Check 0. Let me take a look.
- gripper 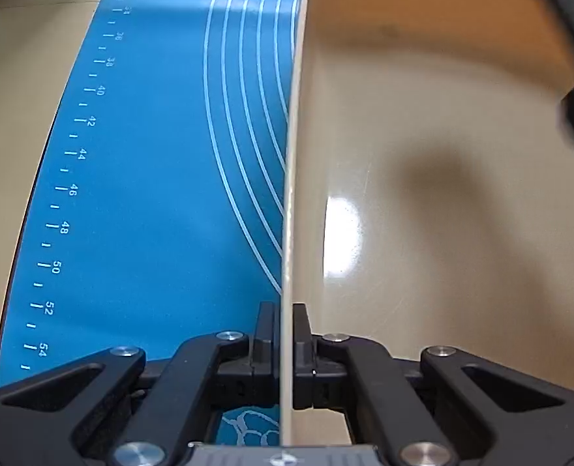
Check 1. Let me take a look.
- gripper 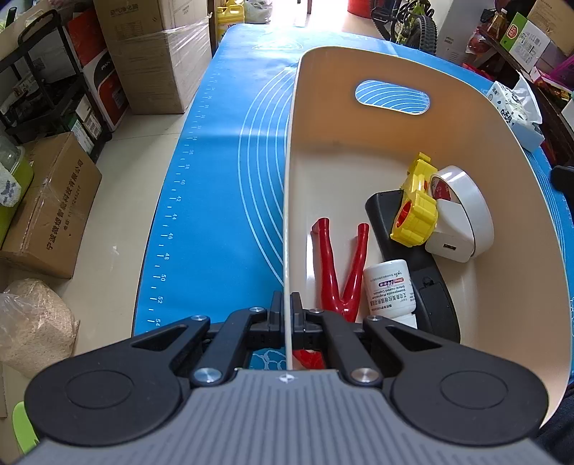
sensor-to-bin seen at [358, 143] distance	27 cm
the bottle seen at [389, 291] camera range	19 cm
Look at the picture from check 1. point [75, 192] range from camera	62 cm
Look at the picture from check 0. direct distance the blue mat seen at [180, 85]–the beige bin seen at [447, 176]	15 cm
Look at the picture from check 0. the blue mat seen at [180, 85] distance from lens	25 cm
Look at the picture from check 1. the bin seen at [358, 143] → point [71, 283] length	86 cm
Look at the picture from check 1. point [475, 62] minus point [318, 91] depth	64 cm
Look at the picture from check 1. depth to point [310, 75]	20 cm
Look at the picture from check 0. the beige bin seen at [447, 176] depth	24 cm
